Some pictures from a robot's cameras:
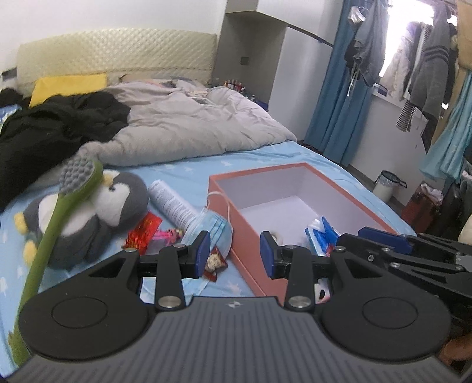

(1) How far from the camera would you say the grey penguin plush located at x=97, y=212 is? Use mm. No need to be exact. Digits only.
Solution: 376
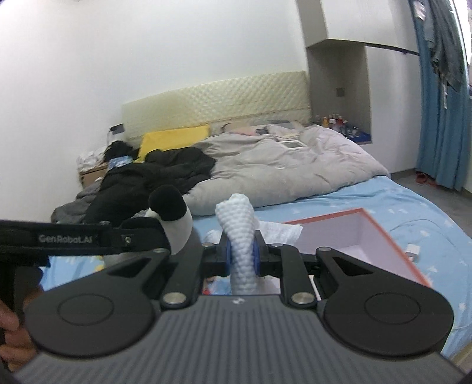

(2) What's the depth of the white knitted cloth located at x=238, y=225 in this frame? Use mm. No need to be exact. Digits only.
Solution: 130
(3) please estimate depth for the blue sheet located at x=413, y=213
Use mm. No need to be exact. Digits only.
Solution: 572
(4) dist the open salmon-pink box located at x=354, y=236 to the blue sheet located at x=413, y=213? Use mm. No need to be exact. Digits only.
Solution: 298
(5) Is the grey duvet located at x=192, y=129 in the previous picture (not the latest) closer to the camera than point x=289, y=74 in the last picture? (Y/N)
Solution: Y
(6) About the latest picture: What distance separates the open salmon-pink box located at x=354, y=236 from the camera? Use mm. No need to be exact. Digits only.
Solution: 513
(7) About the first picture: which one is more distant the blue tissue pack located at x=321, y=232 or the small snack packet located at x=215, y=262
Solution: blue tissue pack
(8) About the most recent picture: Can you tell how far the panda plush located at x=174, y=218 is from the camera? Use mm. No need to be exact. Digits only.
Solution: 191
